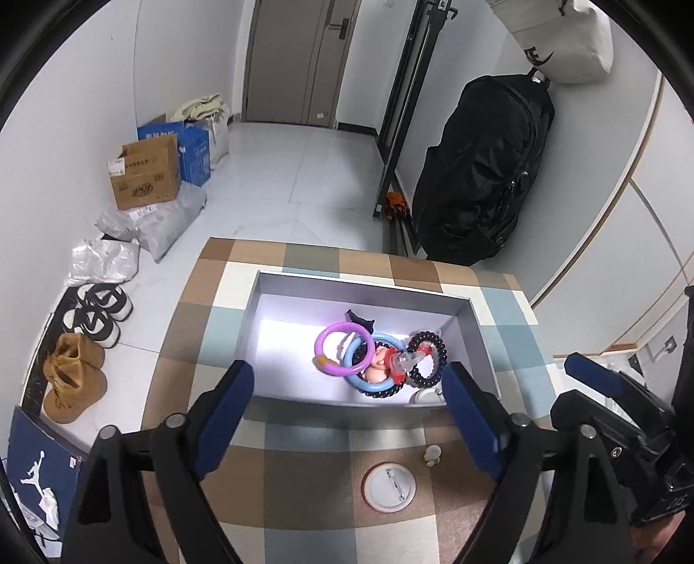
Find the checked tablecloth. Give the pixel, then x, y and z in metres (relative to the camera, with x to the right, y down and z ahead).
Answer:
[304, 473], at (-0.030, 0.126, 0.158)

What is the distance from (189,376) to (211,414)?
0.475 feet

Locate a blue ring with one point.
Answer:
[352,378]

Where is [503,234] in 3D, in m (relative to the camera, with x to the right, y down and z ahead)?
(0.305, -0.121, 0.447)

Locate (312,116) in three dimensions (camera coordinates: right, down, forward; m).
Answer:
(-0.301, -1.573, 1.957)

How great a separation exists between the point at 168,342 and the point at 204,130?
121.5 centimetres

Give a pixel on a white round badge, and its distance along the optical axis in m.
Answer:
(389, 487), 0.157 m

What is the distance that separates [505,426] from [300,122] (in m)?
2.530

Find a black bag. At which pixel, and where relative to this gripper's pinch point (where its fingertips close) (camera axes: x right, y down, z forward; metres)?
[482, 174], offset (0.240, -0.250, 0.263)

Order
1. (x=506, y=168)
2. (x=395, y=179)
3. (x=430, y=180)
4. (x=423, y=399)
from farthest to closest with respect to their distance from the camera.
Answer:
(x=395, y=179) > (x=430, y=180) > (x=506, y=168) > (x=423, y=399)

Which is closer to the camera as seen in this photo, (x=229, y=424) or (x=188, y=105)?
(x=229, y=424)

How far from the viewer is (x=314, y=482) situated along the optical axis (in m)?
0.155

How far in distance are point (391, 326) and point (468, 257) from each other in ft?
1.180

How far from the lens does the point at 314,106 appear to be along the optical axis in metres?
1.880

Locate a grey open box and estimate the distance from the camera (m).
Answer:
(484, 343), 0.188 m

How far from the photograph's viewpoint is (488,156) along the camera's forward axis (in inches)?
14.43

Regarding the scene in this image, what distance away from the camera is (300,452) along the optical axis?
0.168m

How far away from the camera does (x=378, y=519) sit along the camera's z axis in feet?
0.461

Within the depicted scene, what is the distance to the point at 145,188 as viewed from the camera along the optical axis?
0.705 m

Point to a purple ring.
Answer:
(326, 352)

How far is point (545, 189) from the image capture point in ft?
1.232

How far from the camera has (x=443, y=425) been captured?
0.633 feet

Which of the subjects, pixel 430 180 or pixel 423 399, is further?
pixel 430 180
